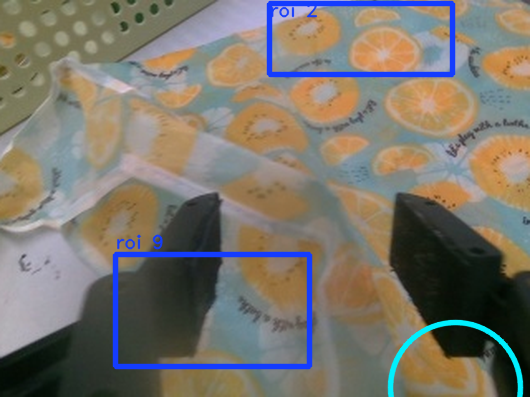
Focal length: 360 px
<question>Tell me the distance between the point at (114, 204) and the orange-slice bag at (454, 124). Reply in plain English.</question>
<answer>As the crow flies, the point at (114, 204) to the orange-slice bag at (454, 124) is 200 millimeters.</answer>
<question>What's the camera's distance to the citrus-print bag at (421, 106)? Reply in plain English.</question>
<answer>From the viewpoint of this photo, the citrus-print bag at (421, 106) is 221 millimeters away.</answer>
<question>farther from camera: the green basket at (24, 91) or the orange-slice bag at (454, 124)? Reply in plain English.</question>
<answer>Out of the green basket at (24, 91) and the orange-slice bag at (454, 124), the one further from the camera is the green basket.</answer>
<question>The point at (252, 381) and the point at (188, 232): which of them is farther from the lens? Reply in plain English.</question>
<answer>In this photo, of the point at (252, 381) and the point at (188, 232), the more distant one is the point at (252, 381).</answer>
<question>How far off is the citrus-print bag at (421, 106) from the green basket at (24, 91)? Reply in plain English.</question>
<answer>The real-world distance between the green basket at (24, 91) and the citrus-print bag at (421, 106) is approximately 272 millimeters.</answer>
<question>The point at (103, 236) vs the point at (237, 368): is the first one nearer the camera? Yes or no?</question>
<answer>no</answer>
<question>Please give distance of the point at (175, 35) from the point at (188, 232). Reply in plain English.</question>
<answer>From the point at (175, 35) to the point at (188, 232) it is 275 millimeters.</answer>
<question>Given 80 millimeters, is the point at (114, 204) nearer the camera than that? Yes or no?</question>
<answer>no</answer>
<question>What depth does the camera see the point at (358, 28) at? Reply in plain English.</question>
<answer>From the viewpoint of this photo, the point at (358, 28) is 267 millimeters away.</answer>
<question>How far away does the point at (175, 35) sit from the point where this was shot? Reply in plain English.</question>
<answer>Looking through the camera, the point at (175, 35) is about 307 millimeters away.</answer>
